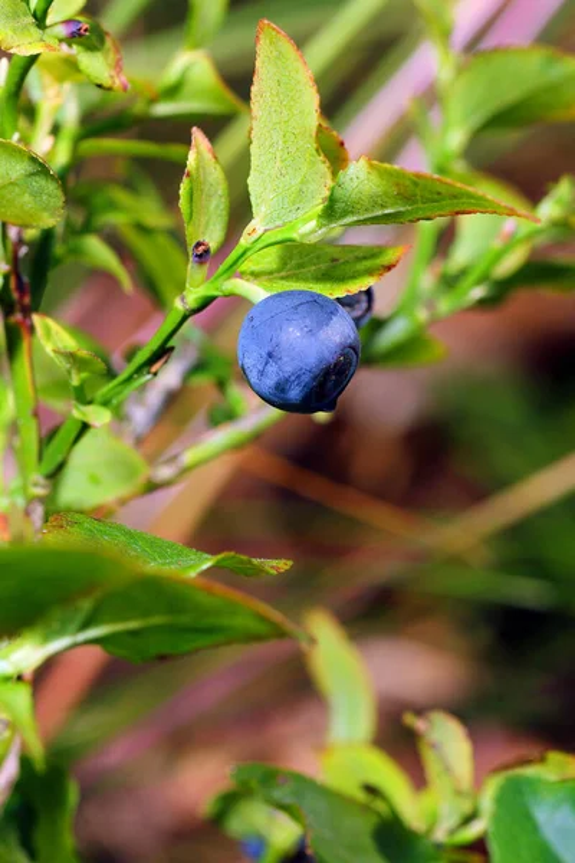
The green leaf at pixel (148, 547) vs the surface at (564, 99): is the first one farther from the camera? No.
How much distance lies between the green leaf at pixel (148, 547) and the blueberry at pixel (298, 351), point to point? 1.5cm or so.
distance from the surface at (42, 577) to the surface at (559, 219)? Straight line: 7.2cm.
What's the camera depth reading for the blueberry at pixel (298, 351)? Approximately 9.0cm.
